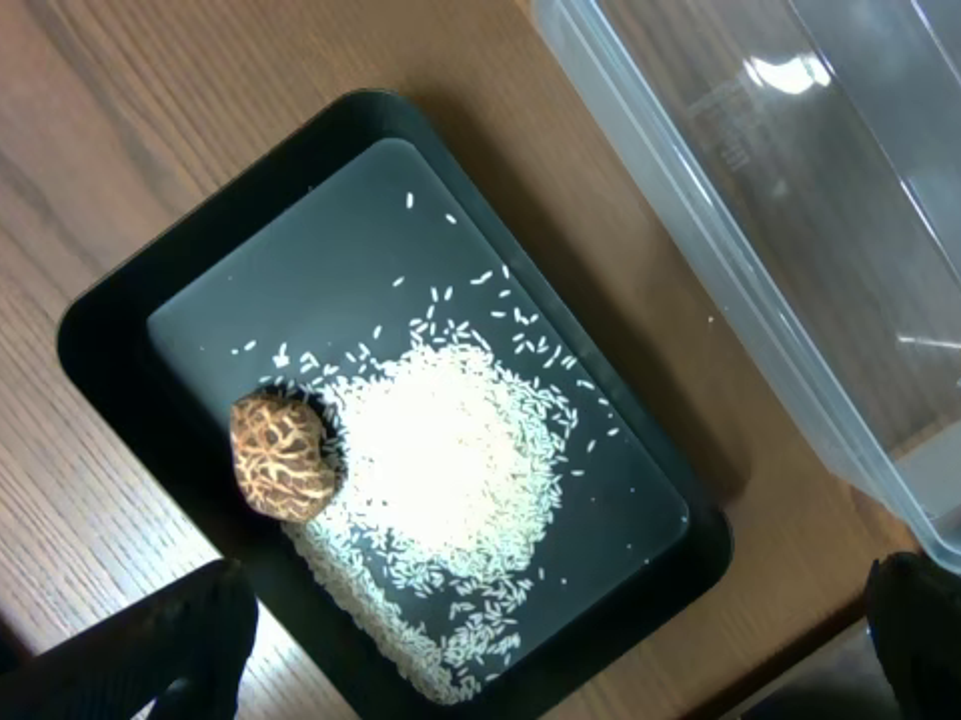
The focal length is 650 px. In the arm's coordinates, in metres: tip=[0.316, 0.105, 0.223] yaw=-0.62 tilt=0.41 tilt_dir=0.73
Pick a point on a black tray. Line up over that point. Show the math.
Black tray: pixel (161, 327)
Where the gripper would land: (517, 403)
Offset right in the picture: about -0.172 m
Offset up in the picture: about 0.037 m
Picture right, in the arm's axes = (cos(yaw), sin(yaw)) = (cos(-0.62), sin(-0.62)) = (0.814, -0.581)
Picture up, in the arm's axes = (-sin(yaw), cos(yaw)) = (0.581, 0.814)
Move = offset right * picture right + offset up * picture up = -0.172 * (0.814, -0.581) + 0.037 * (0.581, 0.814) = (-0.119, 0.130) m
Target = tip + move = (0.316, 0.105) + (-0.119, 0.130) = (0.197, 0.235) m
Length of the move = sqrt((-0.119)^2 + 0.130^2) = 0.176 m
Lined up already (within 0.02 m)? 0.176 >= 0.02, so no
